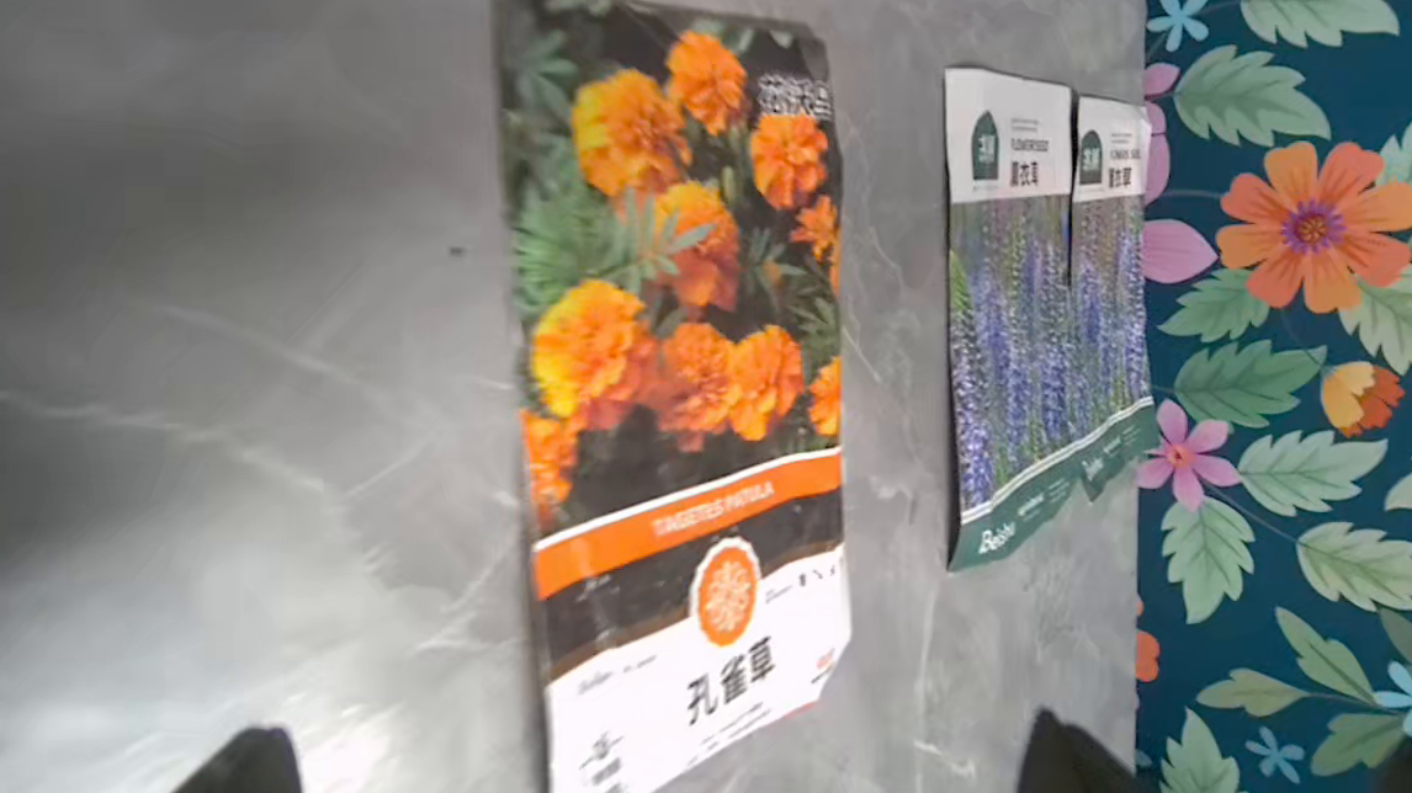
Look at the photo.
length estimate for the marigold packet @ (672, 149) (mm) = 176
